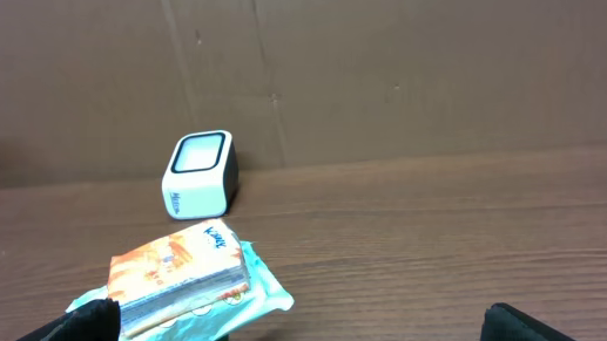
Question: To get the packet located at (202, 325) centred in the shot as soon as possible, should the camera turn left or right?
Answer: Left

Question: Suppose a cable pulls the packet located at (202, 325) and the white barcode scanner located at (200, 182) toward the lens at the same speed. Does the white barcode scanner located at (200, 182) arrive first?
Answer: No

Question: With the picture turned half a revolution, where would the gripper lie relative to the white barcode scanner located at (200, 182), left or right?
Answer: Left

